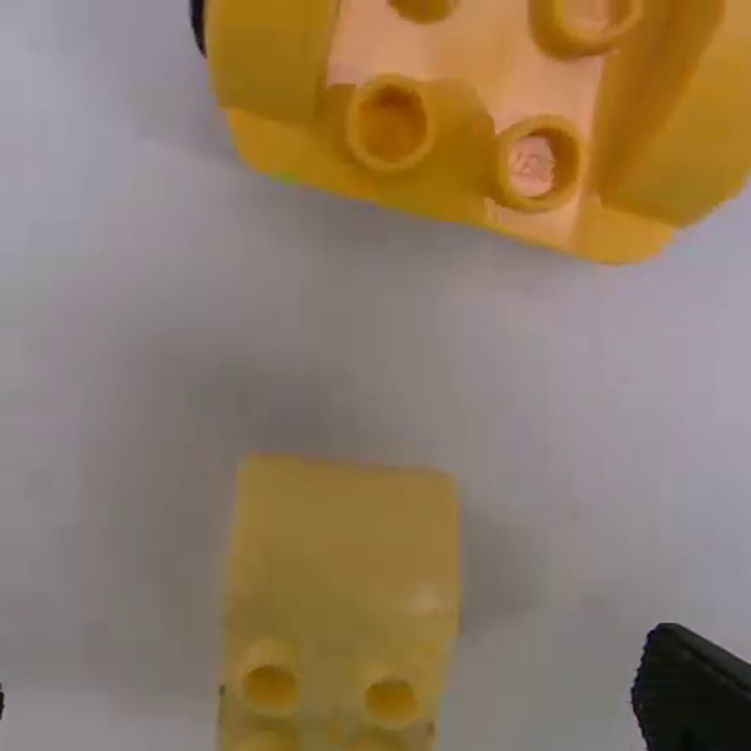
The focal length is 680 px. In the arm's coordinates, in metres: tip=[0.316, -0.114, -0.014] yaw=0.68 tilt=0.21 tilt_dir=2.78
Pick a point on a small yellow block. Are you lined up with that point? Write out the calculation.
Small yellow block: at (340, 625)
Going straight down, the gripper lands at: (319, 667)
Gap right in the picture ≈ 0.002 m
Gap up in the picture ≈ 0.011 m
Picture right, in the arm's axes = (cos(yaw), sin(yaw)) = (cos(0.68), sin(0.68)) = (0.778, 0.629)
Picture up, in the arm's axes = (-sin(yaw), cos(yaw)) = (-0.629, 0.778)
Move = gap right · picture right + gap up · picture up = 0.002 · (0.778, 0.629) + 0.011 · (-0.629, 0.778) = (-0.005, 0.010) m
New position = tip + move = (0.316, -0.114) + (-0.005, 0.010) = (0.311, -0.104) m
Length of the move = √((-0.005)² + 0.010²) = 0.011 m
Lined up (within 0.02 m)? 0.011 < 0.02, so yes
